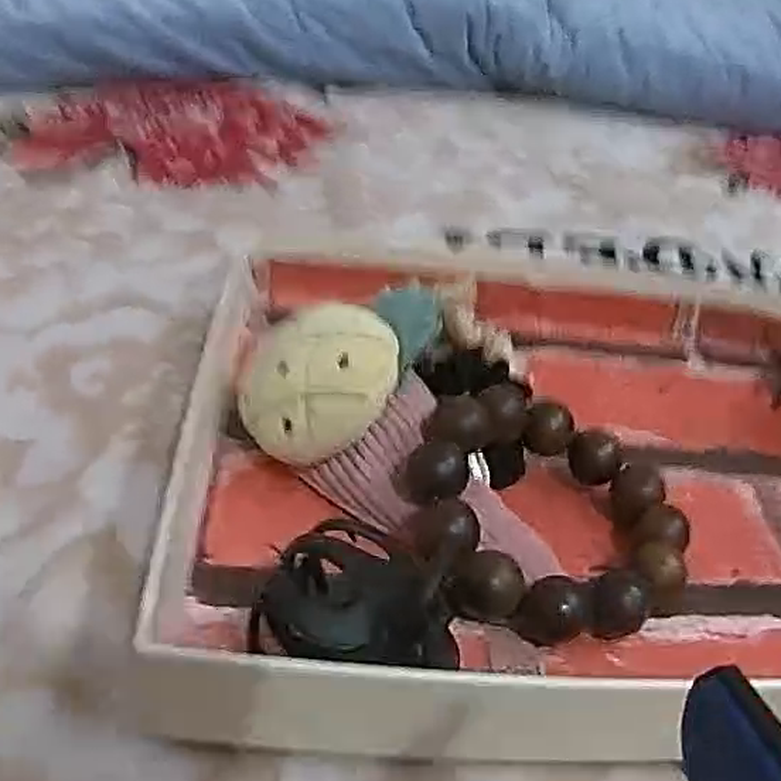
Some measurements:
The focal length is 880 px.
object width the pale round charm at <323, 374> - 55 mm
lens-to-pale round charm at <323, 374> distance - 264 mm
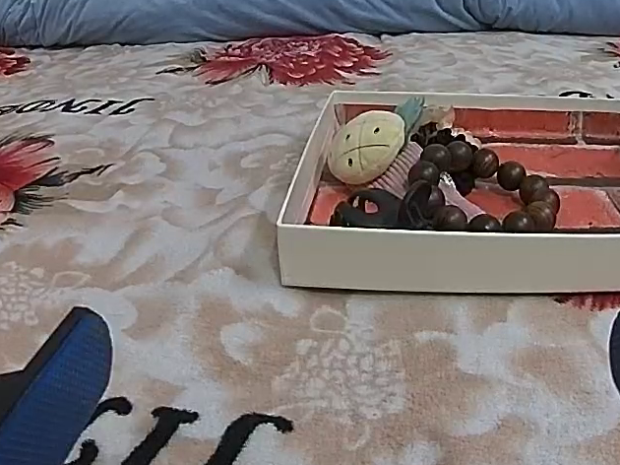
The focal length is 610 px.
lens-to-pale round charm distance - 375 mm
